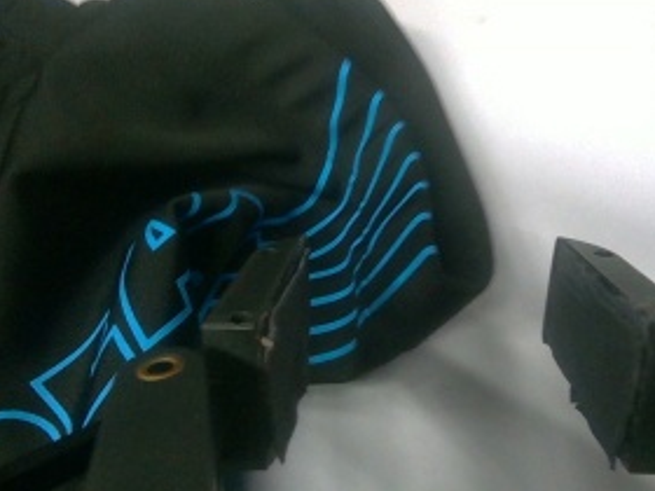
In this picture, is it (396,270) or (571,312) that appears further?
(396,270)

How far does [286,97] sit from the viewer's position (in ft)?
0.530

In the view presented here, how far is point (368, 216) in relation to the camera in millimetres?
124

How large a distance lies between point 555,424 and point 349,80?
0.111 metres

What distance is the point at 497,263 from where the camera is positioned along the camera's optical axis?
0.130m

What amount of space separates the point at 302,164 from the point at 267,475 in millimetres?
82

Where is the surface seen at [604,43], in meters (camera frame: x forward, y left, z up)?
(0.148, -0.085, 0.062)

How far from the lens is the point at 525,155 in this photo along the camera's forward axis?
0.460ft

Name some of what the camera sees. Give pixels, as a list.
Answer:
- garment (118, 146)

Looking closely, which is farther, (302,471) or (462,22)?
(462,22)

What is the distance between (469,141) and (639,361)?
3.75 inches

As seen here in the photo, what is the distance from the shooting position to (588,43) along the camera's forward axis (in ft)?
0.492

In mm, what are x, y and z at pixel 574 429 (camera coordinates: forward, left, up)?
(108, -55, -41)

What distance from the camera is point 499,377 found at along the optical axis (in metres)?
0.118

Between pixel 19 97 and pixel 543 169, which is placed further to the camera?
pixel 19 97

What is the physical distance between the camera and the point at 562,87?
146mm

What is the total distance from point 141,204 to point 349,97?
69 millimetres

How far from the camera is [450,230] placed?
0.116 metres
